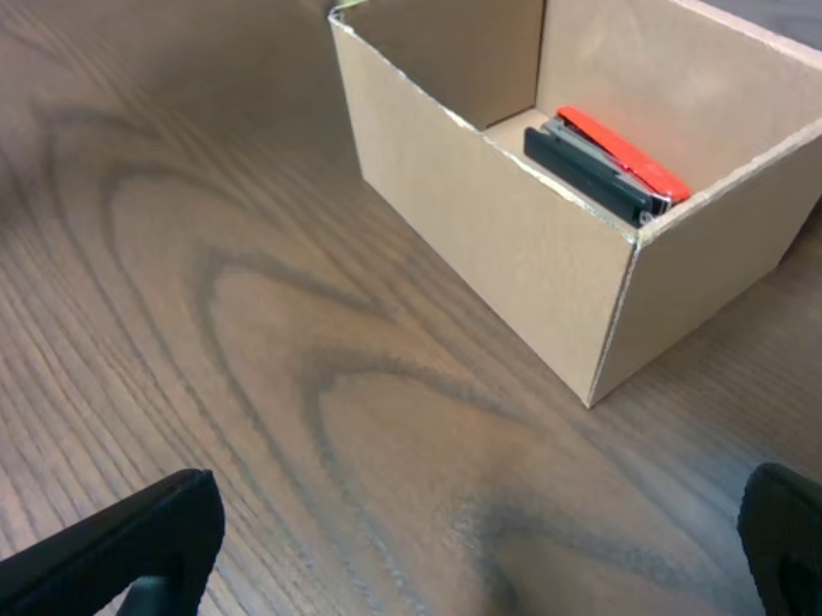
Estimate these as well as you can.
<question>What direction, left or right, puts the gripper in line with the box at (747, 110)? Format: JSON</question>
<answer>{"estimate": "right"}</answer>
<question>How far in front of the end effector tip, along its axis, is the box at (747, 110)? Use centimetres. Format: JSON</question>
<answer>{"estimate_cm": 19.5}</answer>
